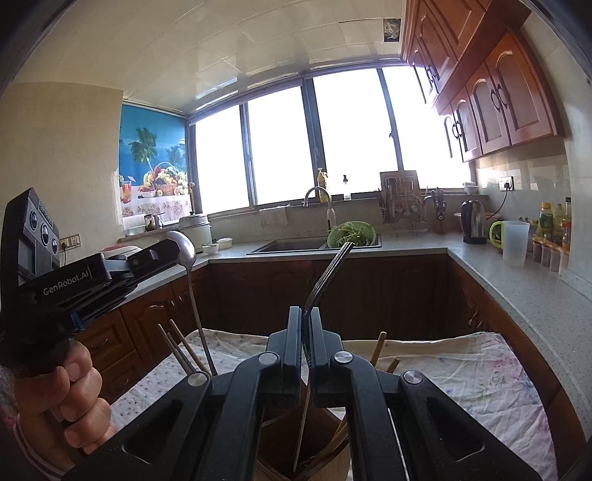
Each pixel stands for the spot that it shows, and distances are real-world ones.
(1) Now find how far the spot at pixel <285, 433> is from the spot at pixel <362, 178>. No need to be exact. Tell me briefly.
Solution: Roughly 6 feet in a straight line.
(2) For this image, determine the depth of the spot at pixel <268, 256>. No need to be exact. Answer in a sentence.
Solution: The camera is 4 feet from the spot at pixel <268, 256>.
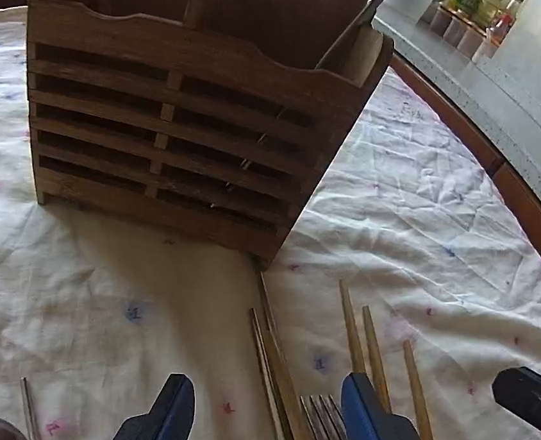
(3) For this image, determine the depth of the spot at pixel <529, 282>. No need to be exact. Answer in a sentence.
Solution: The camera is 1 foot from the spot at pixel <529, 282>.
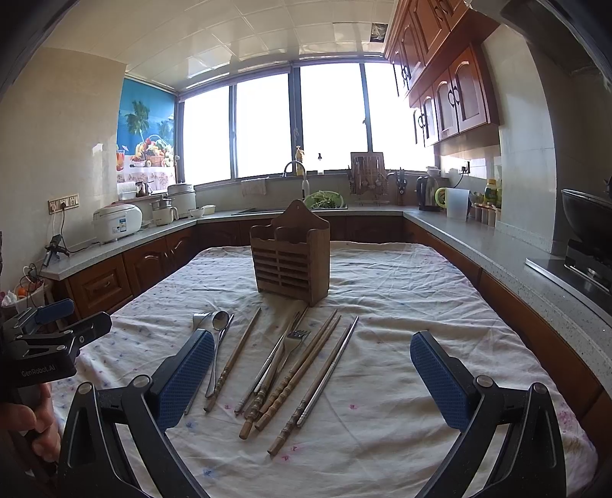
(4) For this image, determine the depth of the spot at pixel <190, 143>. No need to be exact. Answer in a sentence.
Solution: The camera is 7 feet from the spot at pixel <190, 143>.
